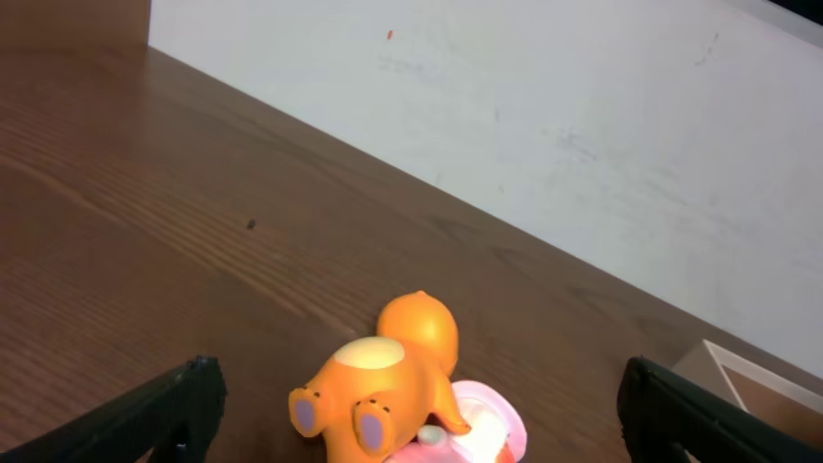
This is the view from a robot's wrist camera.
1. How far are the pincers' tips from the pink-white toy located at (493, 444)?
roughly 0.171 m
2. What side-to-side motion aligns the claw with the orange toy located at (376, 391)?
left: 0.019 m
3. Figure out if the end effector must move up or down in its own image frame to point at the orange toy located at (376, 391).
down
4. find the forward offset of the orange toy located at (376, 391) from the fingertips along the approach axis
roughly 0.084 m
